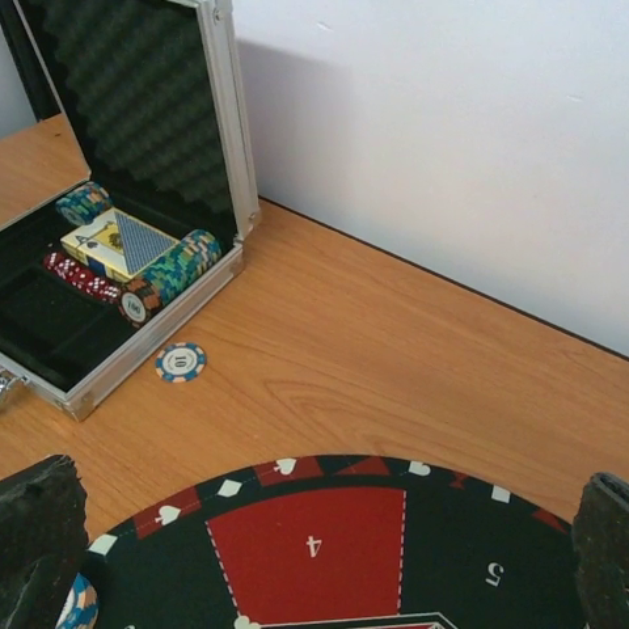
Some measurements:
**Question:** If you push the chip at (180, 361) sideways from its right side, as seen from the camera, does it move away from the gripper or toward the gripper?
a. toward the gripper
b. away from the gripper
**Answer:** b

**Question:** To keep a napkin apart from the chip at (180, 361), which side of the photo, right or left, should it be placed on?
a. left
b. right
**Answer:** b

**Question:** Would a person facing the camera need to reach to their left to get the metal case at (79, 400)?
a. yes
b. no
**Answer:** b

